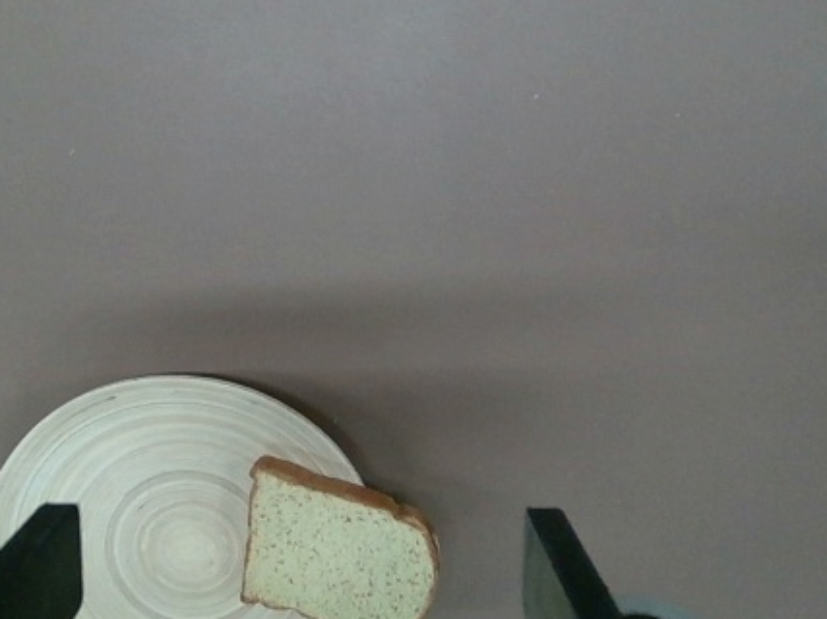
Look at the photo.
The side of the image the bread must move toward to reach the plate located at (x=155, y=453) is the left.
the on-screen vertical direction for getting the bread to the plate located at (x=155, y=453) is up
